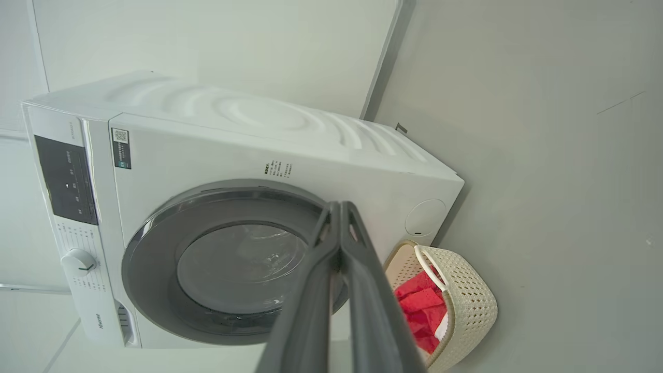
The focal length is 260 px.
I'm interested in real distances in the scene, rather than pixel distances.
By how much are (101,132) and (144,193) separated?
0.085 metres

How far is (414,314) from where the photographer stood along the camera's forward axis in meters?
0.457

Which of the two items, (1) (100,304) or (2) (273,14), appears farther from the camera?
(2) (273,14)

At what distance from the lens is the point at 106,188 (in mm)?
309

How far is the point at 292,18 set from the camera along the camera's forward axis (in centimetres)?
77.1

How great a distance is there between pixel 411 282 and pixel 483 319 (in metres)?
0.133

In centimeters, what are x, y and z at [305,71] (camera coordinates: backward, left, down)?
(-84.5, 8.1, -38.0)

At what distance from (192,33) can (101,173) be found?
630 mm

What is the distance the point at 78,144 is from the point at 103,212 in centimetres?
9.4

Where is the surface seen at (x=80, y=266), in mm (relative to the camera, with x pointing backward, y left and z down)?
(-345, 351, 114)

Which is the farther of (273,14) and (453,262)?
(273,14)

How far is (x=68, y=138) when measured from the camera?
27.4 centimetres

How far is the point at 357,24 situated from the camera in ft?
2.642

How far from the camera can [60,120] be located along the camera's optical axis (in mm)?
264

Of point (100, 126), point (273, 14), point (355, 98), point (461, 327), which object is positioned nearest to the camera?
point (100, 126)

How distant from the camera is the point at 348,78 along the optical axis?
2.901 ft

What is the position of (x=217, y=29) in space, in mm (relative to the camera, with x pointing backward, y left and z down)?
(-742, 331, -464)

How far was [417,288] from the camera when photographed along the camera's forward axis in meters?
0.474

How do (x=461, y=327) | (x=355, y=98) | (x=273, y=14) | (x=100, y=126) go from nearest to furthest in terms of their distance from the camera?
(x=100, y=126) < (x=461, y=327) < (x=273, y=14) < (x=355, y=98)

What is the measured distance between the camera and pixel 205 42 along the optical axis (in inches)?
29.70

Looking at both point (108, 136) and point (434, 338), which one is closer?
point (108, 136)

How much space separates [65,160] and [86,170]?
2.4cm

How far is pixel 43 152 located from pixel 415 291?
577mm
